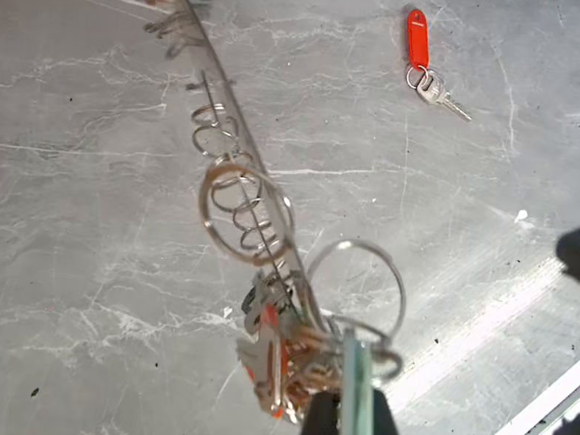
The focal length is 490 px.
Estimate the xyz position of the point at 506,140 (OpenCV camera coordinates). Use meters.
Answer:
(0.184, -0.061, 0.397)

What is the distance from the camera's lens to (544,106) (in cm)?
39.7

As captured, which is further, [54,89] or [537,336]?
[537,336]

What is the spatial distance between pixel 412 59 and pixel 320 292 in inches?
7.41

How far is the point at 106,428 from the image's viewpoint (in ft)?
1.29

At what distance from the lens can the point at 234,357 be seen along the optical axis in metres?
0.40

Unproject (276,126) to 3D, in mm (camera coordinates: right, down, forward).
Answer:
(-10, -68, 388)

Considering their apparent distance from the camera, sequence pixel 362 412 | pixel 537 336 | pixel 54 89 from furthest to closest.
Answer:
pixel 537 336 > pixel 54 89 > pixel 362 412

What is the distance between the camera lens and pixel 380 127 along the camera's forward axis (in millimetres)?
391

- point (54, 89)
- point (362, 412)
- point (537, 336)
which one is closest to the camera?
point (362, 412)

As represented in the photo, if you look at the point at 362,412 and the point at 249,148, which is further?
the point at 249,148

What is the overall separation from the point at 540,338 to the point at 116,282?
0.34 metres

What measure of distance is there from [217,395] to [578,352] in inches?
11.54

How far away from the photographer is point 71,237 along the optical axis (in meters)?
0.39

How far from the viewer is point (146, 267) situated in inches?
15.33

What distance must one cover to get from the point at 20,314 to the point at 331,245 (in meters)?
0.22

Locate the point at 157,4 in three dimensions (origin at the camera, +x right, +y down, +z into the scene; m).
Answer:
(-0.101, -0.155, 0.378)

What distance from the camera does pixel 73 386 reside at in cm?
39.2

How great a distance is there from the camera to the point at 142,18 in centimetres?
37.9

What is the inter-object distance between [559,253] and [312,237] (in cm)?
32.4

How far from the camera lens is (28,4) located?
1.229ft

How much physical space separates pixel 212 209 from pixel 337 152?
104 mm
